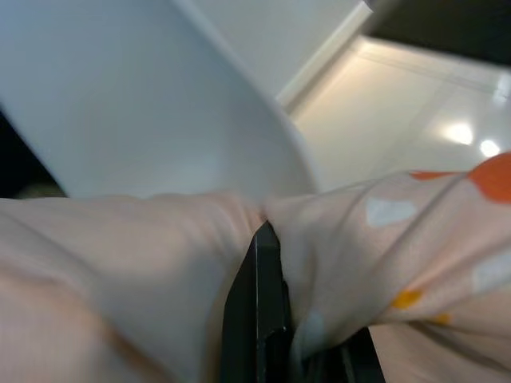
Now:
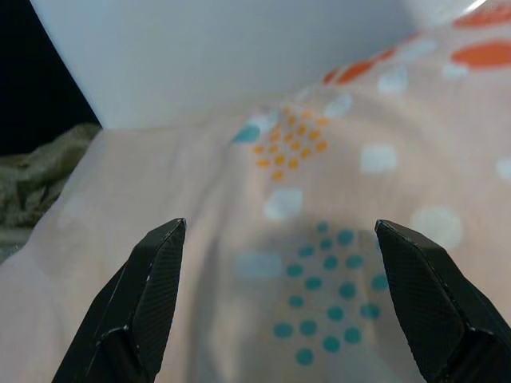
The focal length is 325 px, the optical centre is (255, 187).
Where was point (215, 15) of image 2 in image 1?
[134, 108]
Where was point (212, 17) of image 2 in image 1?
[132, 109]
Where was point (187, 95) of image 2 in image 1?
[122, 155]
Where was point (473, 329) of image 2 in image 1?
on the gripper
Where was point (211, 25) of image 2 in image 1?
[132, 113]
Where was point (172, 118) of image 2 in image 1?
[114, 171]
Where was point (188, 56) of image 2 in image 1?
[120, 132]
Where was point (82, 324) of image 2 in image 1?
on the gripper
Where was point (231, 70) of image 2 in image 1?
[149, 136]
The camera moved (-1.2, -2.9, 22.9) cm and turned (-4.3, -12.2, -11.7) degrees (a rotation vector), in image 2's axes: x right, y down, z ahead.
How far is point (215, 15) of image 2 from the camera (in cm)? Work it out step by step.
In image 1: (134, 108)
Lens distortion: small
Corrected for the turn = (134, 108) rotated by (4.3, 12.2, 11.7) degrees = (226, 71)
Shift in y = 71 - 15 = 56 px
Pixels from centre = 71 - 187 = -116 px
Depth = (focal length * move down - pixels from centre * move ahead) / shift = (325 * (-2.9) - (-116) * 22.9) / 56 = (-942.5 - (-2656.4)) / 56 = 1713.9 / 56 = 30.6 cm
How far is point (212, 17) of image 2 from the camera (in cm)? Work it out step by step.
In image 1: (132, 109)
Lens distortion: small
Corrected for the turn = (132, 109) rotated by (4.3, 12.2, 11.7) degrees = (224, 71)
Shift in y = 71 - 17 = 54 px
Pixels from centre = 71 - 187 = -116 px
Depth = (focal length * move down - pixels from centre * move ahead) / shift = (325 * (-2.9) - (-116) * 22.9) / 54 = (-942.5 - (-2656.4)) / 54 = 1713.9 / 54 = 31.7 cm
